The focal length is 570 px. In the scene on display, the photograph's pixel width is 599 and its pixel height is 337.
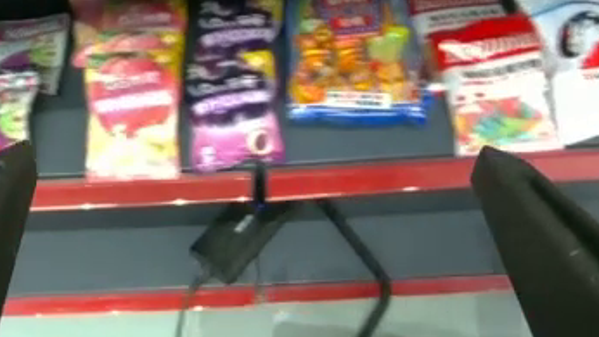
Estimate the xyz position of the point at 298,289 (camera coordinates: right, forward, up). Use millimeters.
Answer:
(-6, 1038, -224)

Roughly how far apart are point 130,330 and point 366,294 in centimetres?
44.6

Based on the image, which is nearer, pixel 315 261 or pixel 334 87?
pixel 334 87

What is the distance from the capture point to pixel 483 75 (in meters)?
0.717

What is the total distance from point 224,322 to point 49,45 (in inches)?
23.11

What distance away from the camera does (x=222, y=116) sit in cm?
68.5

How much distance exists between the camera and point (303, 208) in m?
1.090

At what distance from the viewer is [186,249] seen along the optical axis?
3.346 feet

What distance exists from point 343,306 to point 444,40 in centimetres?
53.9

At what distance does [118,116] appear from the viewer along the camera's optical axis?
0.668m

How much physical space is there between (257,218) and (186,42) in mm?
397

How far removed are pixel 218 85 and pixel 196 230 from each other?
0.402 m

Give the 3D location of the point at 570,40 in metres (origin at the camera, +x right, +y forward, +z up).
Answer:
(0.318, 0.734, 0.152)

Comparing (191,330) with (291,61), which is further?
(191,330)

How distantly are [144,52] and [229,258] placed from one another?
1.430ft

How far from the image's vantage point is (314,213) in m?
1.087

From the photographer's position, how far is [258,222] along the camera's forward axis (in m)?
1.034

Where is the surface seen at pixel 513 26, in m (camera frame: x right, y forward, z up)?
(0.255, 0.739, 0.171)

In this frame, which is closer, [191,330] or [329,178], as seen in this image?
[329,178]

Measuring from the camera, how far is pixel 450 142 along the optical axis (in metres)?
0.710

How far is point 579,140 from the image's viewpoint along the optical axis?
0.725 metres
